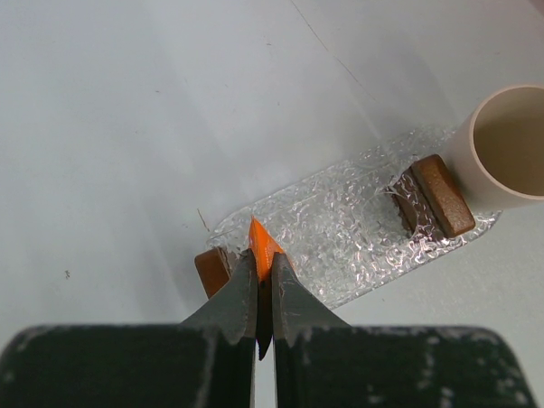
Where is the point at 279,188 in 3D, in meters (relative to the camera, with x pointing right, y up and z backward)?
(0.007, 0.015, -0.335)

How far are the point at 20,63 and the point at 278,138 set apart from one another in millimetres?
293

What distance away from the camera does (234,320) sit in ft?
0.254

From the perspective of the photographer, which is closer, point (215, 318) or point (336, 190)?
point (215, 318)

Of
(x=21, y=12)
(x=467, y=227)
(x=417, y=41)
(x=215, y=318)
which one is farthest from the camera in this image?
(x=21, y=12)

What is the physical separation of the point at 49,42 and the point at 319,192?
0.334 metres

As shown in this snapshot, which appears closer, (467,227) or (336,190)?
(467,227)

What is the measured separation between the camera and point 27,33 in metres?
0.386

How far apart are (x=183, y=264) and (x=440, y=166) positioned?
0.229 m

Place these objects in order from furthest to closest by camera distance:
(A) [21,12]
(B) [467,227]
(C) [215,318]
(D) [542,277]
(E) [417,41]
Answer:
(A) [21,12] > (E) [417,41] > (D) [542,277] > (B) [467,227] > (C) [215,318]

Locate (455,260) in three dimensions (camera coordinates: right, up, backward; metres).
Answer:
(0.164, -0.050, -0.312)

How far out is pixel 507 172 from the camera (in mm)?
285

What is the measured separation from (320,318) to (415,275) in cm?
26.2

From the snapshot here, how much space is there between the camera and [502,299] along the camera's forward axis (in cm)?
30.4

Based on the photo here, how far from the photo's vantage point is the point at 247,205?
13.12 inches

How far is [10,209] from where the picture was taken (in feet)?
1.134

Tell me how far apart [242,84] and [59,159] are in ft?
0.657

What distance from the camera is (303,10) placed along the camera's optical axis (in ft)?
1.228

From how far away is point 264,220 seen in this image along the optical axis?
32.6cm

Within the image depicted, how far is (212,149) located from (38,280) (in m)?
0.207

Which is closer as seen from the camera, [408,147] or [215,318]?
[215,318]

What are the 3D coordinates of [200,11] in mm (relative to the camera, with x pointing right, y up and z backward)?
(-77, 207, -381)

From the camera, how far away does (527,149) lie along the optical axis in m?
0.264
